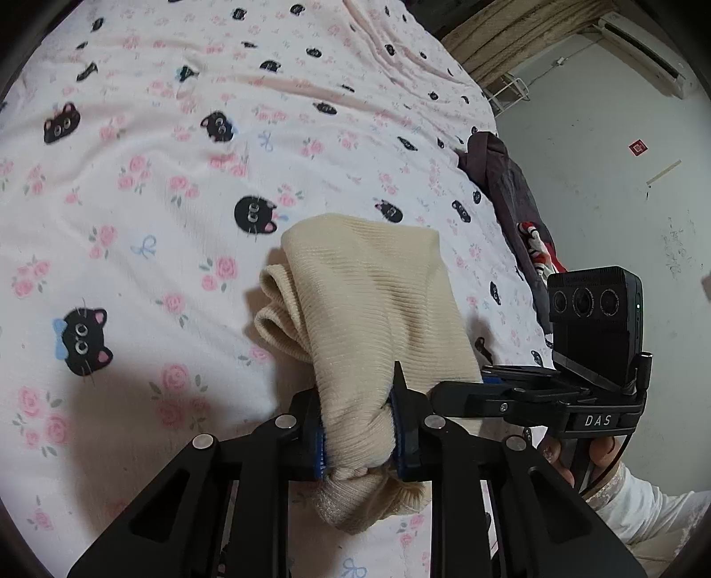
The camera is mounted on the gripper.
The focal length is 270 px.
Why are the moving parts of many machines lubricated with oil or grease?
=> Lubrication reduces friction and wear between the moving parts.
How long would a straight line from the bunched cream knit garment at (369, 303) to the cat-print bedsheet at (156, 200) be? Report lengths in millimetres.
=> Looks like 131mm.
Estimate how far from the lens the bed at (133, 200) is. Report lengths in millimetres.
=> Around 107mm.
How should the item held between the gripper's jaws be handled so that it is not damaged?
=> Grip gently and avoid snagging it.
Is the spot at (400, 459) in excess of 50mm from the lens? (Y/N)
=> Y
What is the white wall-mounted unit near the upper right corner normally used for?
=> It appears to be an air conditioner, which is normally used to cool a room.
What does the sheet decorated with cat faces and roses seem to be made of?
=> Soft woven fabric, possibly cotton.
